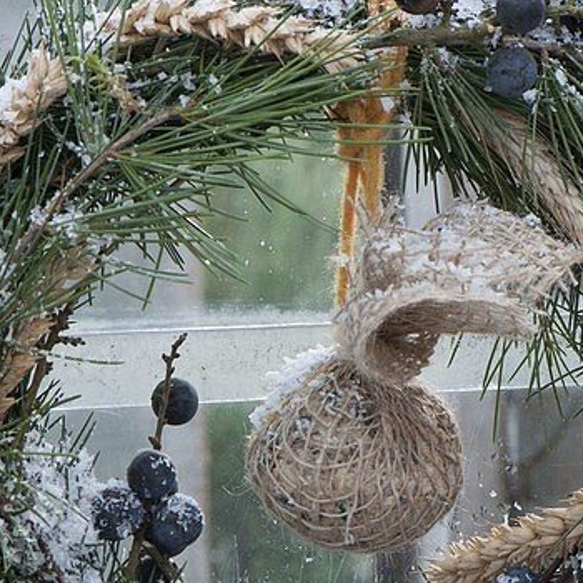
Query: depth of the snowy wreath
(a) 0.850m
(b) 1.466m
Result: (a)
Query: From this vantage point, how far off is the twine ball at (x=355, y=460)?
(a) 0.908m
(b) 1.685m
(c) 5.807m
(d) 3.128m
Result: (a)
Query: Could you tell me the width of the twine ball at (x=355, y=460)?
(a) 0.122m
(b) 0.067m
Result: (b)
